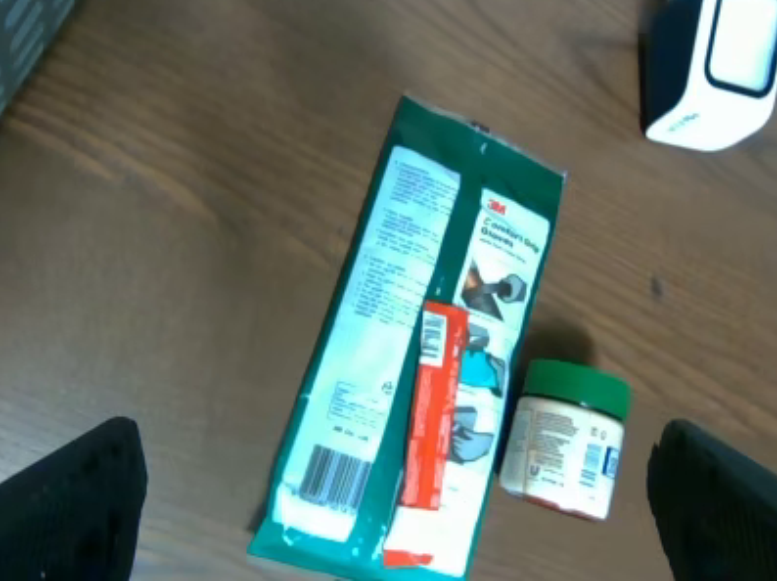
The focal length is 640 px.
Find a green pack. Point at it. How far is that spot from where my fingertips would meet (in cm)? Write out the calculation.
Where the fingertips would meet: at (386, 453), depth: about 9.5 cm
Green pack: at (458, 210), depth: about 43.2 cm
Forward = object depth - fingertip depth = 43.2 - 9.5 = 33.7 cm
Right of the fingertips: about 4.6 cm
Down from the fingertips: about -4.6 cm
Distance = sqrt(forward^2 + right^2 + down^2) = sqrt(33.7^2 + 4.6^2 + (-4.6)^2) = 34.3 cm
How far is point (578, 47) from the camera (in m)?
0.52
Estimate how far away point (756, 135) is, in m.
0.57
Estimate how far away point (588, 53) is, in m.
0.52
